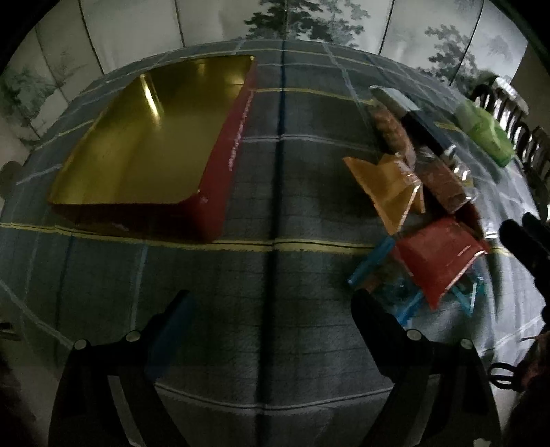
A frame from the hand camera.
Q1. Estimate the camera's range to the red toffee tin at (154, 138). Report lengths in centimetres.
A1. I'd estimate 20 cm.

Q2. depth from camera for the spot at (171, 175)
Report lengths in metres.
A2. About 0.18 m from the camera.

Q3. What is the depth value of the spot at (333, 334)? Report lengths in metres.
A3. 0.12 m, roughly.

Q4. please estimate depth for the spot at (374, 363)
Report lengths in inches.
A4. I'd estimate 5 in.

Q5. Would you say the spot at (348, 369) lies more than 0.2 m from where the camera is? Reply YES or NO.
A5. NO

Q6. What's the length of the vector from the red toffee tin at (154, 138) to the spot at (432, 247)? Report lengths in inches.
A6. Roughly 12 in in a straight line.

